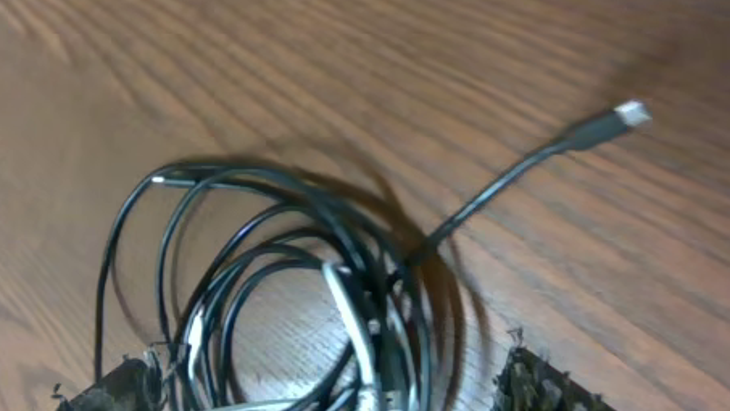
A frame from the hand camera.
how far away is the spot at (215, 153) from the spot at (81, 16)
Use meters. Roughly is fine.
Approximately 0.16 meters.
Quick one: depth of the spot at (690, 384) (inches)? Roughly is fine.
Approximately 8 inches.
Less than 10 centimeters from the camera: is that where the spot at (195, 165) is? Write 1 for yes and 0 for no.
0
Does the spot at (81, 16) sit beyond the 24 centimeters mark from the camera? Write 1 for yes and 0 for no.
1
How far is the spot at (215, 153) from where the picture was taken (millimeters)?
Approximately 291 millimeters.
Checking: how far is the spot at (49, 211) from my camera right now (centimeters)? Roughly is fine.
Approximately 35 centimeters.
